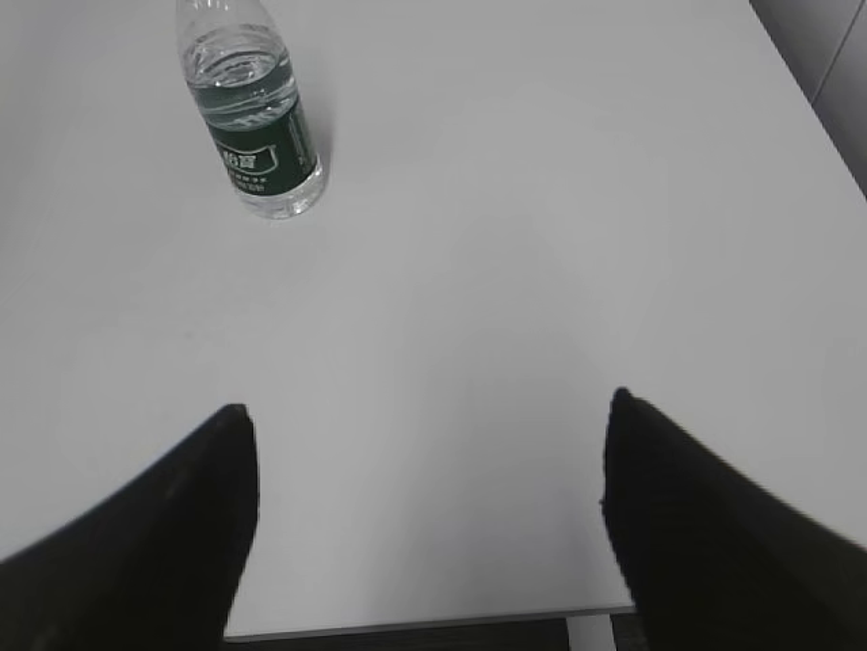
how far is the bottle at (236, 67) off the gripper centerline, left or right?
Left 0.098 m.
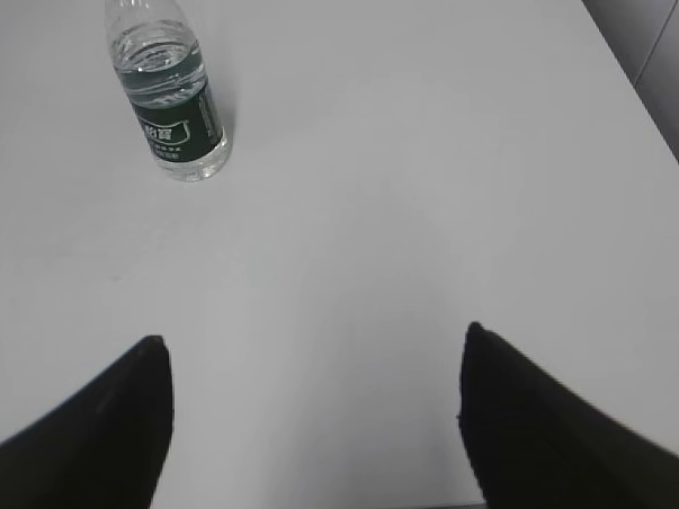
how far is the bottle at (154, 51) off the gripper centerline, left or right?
Left 0.098 m.
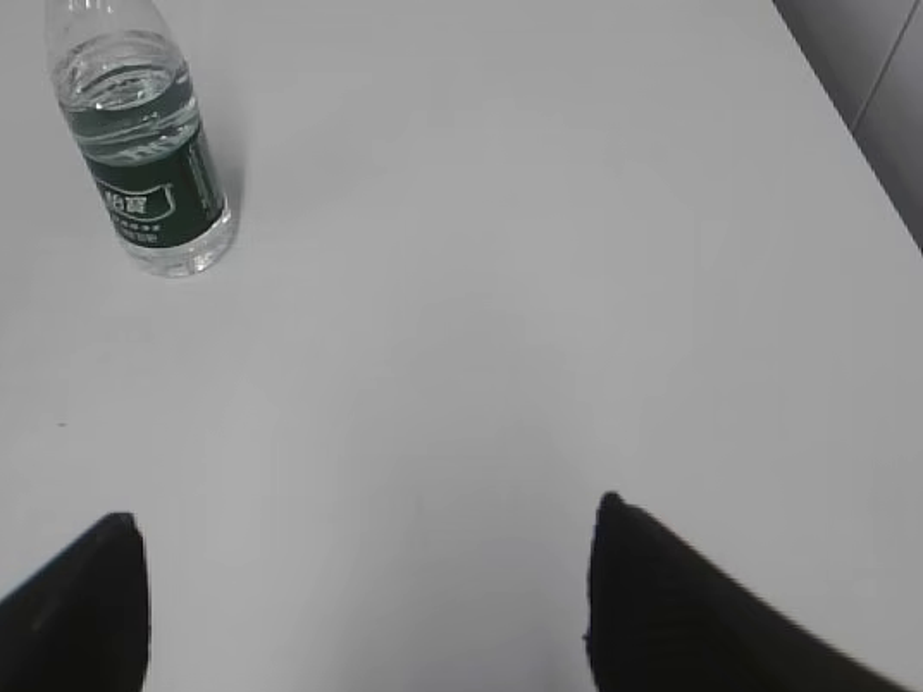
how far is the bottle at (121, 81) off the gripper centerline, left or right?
Left 0.098 m.
